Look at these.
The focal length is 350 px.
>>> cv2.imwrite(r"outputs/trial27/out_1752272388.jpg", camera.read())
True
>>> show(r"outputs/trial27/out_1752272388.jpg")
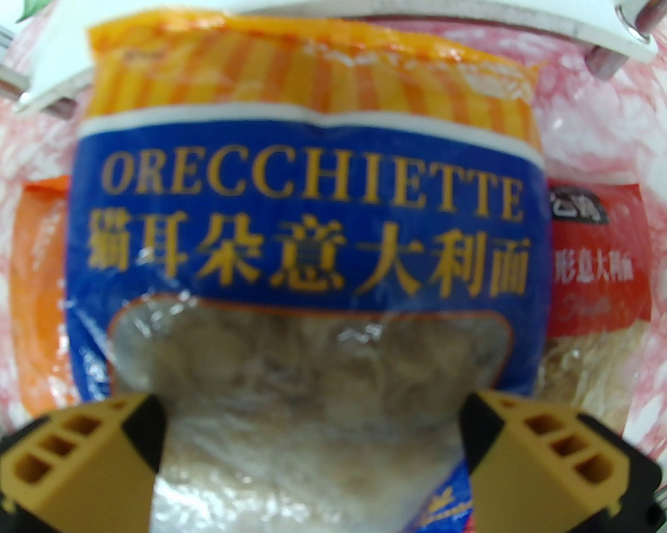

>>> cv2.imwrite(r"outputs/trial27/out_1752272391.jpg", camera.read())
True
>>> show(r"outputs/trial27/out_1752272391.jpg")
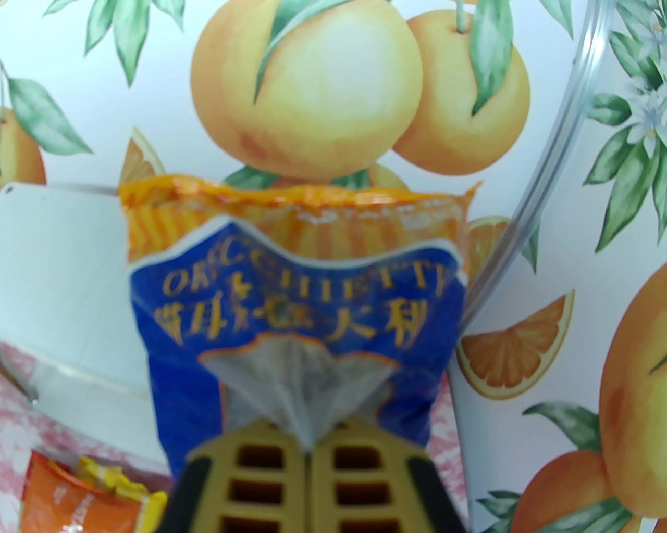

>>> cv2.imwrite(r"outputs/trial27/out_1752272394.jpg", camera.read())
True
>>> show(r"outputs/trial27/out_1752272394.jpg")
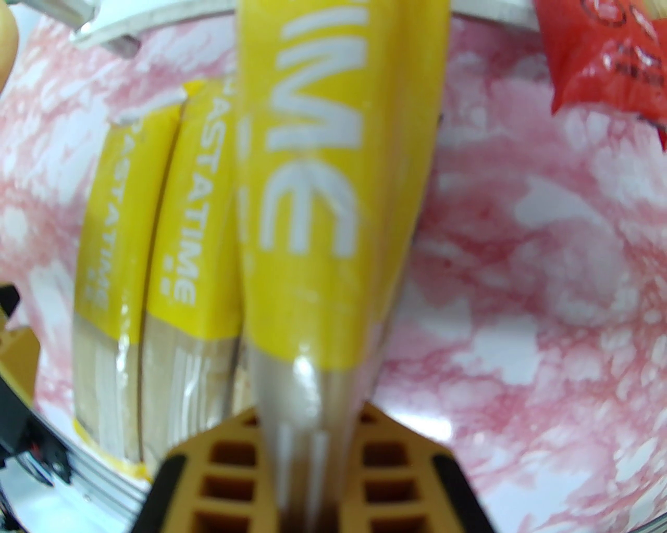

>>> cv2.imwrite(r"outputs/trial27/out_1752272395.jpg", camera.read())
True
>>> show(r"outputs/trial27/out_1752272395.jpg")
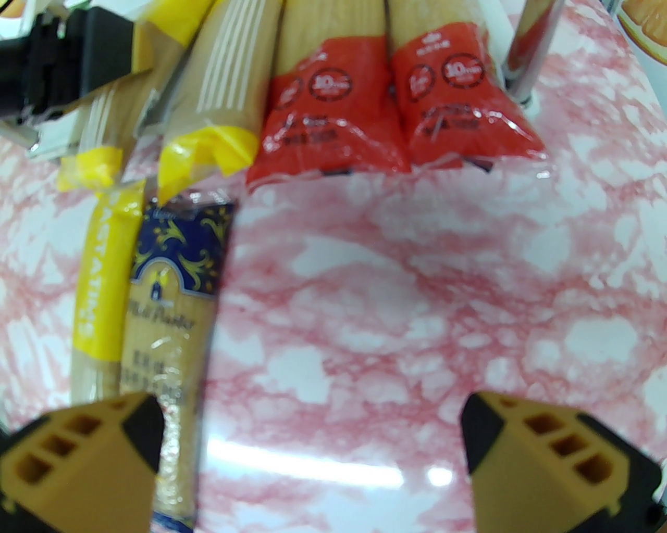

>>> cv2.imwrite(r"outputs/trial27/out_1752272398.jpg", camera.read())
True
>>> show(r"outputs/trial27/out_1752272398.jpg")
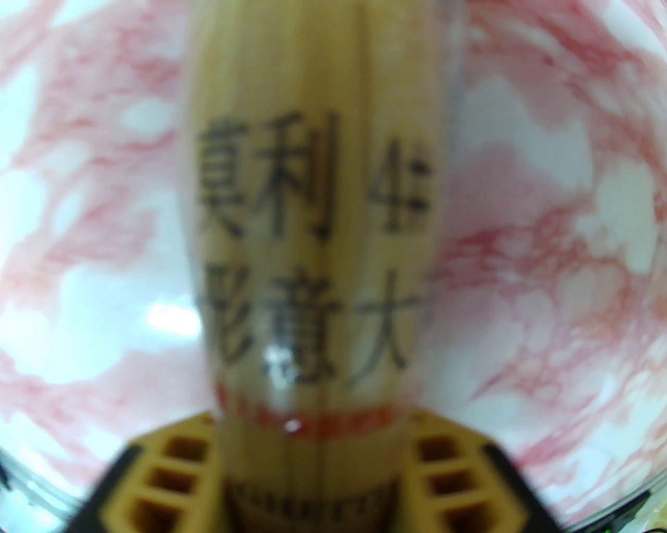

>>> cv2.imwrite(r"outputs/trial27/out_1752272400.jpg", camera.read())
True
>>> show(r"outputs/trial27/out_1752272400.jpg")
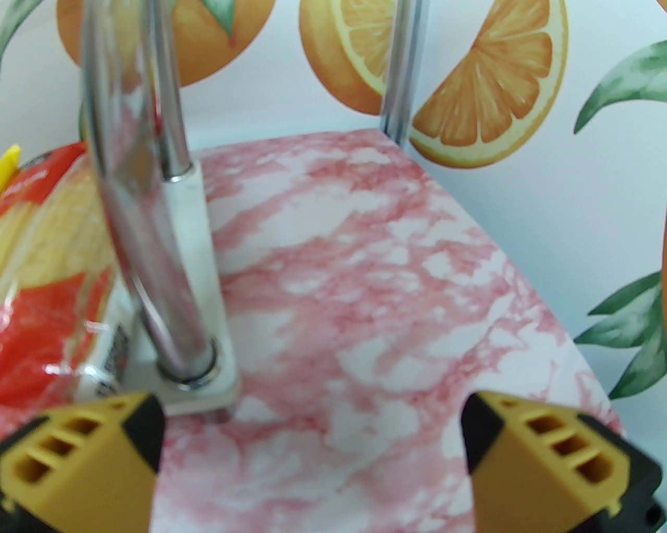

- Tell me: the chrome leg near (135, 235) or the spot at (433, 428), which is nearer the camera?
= chrome leg near (135, 235)
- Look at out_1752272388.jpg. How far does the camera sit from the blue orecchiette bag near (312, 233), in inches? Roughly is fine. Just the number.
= 3
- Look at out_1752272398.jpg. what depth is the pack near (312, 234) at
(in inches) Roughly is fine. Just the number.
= 2
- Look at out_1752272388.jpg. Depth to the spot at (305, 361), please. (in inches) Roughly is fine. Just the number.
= 3
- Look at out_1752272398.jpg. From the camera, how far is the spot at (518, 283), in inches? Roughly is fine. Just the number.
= 3
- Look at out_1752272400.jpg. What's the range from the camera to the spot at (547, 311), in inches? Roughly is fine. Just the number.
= 10
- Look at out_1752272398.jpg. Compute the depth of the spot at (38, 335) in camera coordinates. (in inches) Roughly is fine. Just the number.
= 4
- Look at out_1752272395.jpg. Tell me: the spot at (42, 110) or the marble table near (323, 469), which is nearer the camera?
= spot at (42, 110)
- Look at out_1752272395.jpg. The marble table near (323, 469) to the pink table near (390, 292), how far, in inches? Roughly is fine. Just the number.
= 5
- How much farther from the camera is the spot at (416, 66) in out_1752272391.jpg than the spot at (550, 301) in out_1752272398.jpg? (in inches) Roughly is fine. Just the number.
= 12
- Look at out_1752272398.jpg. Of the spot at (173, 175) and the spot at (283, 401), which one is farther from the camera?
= spot at (173, 175)
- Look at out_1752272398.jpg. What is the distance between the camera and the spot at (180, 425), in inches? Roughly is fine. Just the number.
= 3
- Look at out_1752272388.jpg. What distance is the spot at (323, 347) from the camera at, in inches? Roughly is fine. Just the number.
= 3
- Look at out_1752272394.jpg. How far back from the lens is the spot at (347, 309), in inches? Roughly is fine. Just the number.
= 2
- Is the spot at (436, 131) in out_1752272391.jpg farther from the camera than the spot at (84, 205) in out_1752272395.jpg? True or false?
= True.
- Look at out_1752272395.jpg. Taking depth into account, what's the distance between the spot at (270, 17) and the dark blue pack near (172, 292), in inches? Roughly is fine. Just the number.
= 8
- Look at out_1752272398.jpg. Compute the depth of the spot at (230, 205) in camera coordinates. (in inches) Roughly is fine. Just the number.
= 2
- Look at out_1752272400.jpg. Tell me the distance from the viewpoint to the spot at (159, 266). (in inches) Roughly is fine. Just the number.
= 3
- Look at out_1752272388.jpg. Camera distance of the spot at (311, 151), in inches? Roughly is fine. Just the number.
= 3
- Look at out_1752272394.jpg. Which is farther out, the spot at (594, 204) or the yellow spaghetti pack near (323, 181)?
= spot at (594, 204)
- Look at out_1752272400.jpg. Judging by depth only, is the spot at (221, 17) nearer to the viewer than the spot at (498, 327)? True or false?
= False.
